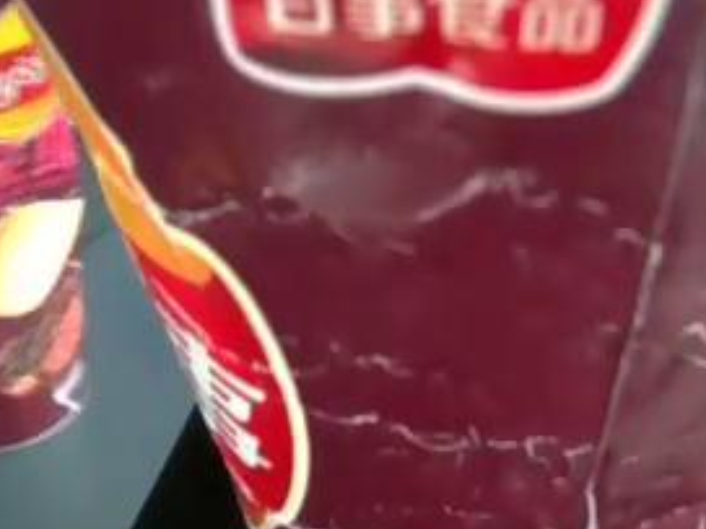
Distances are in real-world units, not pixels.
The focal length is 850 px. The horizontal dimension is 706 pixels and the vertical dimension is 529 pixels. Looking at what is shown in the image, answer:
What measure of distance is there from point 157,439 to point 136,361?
45mm

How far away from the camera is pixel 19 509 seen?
0.319 meters

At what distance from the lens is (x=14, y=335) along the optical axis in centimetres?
30.3

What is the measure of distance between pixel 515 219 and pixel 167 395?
34.5cm

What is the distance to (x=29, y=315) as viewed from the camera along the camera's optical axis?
0.302 meters

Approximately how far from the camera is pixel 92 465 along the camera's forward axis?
0.337m

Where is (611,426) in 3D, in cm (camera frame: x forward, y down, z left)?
(4.9, 0.9, -1.5)

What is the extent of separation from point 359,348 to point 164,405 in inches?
13.01

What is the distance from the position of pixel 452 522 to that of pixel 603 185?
0.028 metres

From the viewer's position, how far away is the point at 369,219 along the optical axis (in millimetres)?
42

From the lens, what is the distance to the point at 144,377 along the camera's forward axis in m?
0.375

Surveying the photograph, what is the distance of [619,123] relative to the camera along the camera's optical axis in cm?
3.7

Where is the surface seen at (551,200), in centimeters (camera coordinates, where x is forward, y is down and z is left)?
(4.0, -0.3, -0.9)

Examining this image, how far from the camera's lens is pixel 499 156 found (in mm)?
39

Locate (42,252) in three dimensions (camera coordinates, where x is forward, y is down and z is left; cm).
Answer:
(28.9, -0.4, 10.2)

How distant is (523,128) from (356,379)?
18 mm

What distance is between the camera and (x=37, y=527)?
31.5 centimetres

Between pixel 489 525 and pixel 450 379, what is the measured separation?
1.4 centimetres
